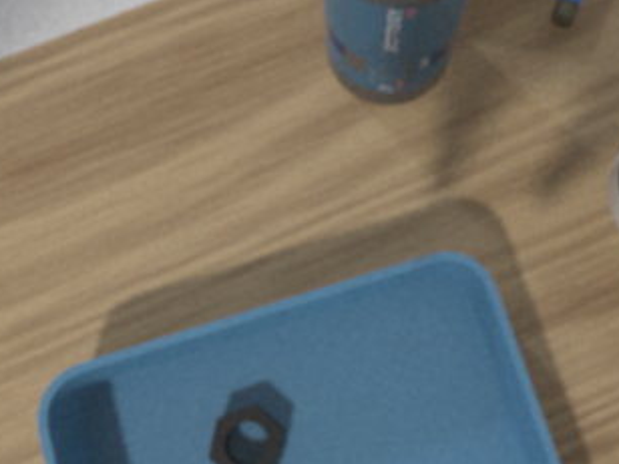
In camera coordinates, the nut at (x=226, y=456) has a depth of 29.7 cm.
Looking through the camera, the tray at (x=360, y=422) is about 31.0 cm away.
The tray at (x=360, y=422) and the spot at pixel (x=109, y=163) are 15.2 cm apart.
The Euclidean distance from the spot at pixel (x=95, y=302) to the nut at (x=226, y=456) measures 8.5 cm.
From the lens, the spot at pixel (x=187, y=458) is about 31.1 cm away.
